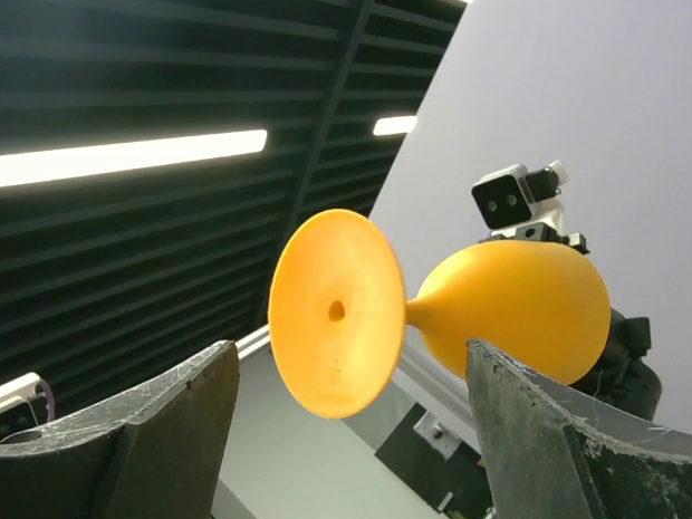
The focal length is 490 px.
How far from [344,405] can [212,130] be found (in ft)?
7.178

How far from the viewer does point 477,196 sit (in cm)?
38.8

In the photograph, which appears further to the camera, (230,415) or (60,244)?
(60,244)

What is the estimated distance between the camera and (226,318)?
10.178 feet

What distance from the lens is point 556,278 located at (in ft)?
0.712

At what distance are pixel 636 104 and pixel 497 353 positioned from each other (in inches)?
24.44

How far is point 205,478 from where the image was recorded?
0.377 feet

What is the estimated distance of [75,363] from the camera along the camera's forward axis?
237.0 centimetres

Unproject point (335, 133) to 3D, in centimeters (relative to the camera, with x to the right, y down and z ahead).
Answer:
(-6.2, -74.7, 288.7)

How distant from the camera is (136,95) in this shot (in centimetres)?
180.5

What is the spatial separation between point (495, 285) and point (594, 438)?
14.6 centimetres

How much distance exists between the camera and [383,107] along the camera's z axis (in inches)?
121.69

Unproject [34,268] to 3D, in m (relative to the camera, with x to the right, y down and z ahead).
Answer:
(-1.235, 0.036, 1.928)

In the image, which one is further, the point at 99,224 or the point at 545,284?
the point at 99,224

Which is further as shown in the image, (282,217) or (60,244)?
(282,217)

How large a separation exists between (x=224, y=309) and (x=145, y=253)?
2.694 ft

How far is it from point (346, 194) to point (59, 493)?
10.989 feet

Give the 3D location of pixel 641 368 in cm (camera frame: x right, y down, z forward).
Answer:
(25.0, 9.3, 40.1)

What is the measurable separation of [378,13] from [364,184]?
1204mm

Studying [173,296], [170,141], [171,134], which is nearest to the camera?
[170,141]

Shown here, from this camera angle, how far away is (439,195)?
31.87 inches

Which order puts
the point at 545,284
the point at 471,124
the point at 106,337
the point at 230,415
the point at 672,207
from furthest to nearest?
the point at 106,337, the point at 471,124, the point at 672,207, the point at 545,284, the point at 230,415

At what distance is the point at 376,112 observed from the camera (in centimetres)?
306.8
